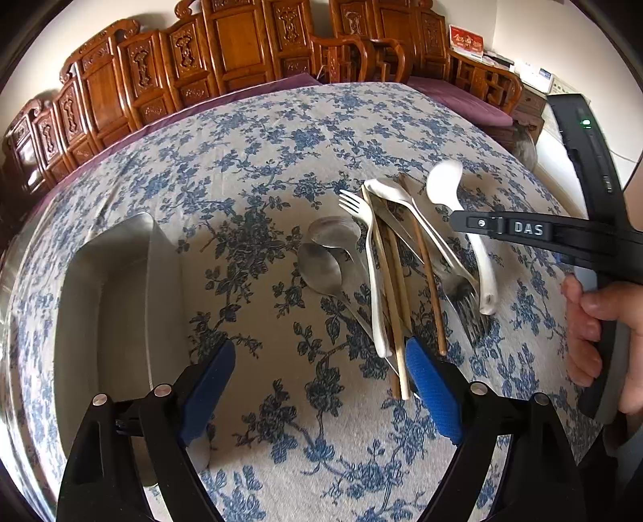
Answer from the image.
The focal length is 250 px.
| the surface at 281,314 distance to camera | 0.18 m |
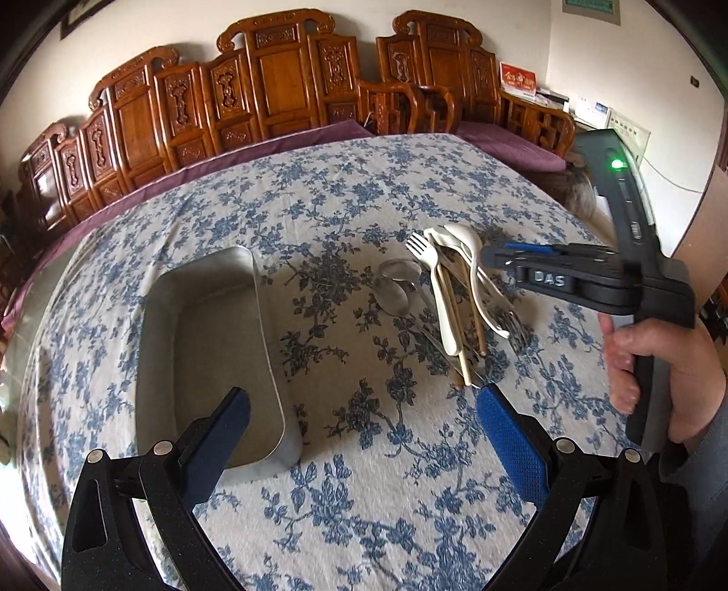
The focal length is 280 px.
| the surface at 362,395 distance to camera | 0.21 m |
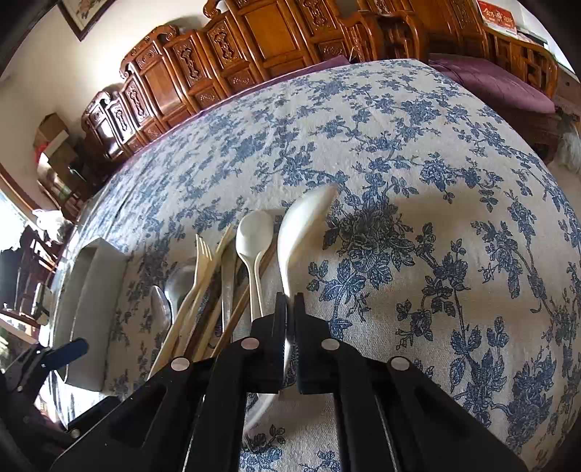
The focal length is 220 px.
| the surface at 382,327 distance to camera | 0.11 m |
